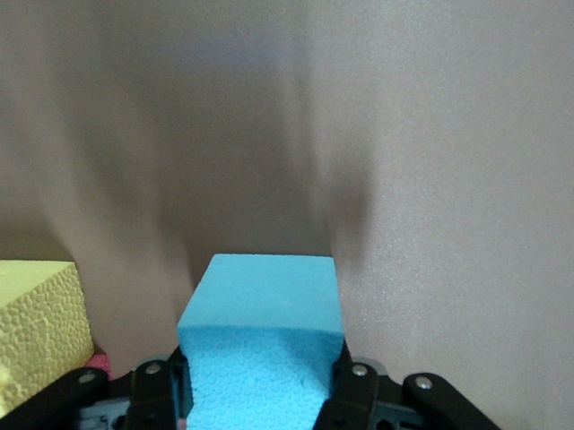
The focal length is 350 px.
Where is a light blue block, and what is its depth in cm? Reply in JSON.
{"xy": [260, 327], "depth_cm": 11.6}
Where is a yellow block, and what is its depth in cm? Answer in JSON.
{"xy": [45, 327], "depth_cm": 16.2}
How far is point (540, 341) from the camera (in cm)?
17.7
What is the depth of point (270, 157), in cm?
16.2
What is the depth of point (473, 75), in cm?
14.6
